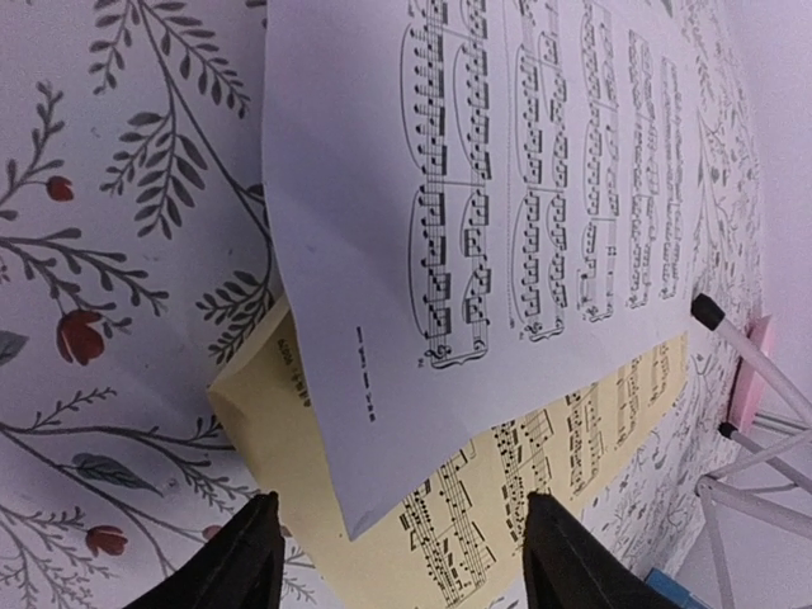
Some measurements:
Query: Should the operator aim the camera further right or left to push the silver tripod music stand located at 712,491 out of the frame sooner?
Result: Left.
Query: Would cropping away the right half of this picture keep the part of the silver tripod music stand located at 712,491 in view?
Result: No.
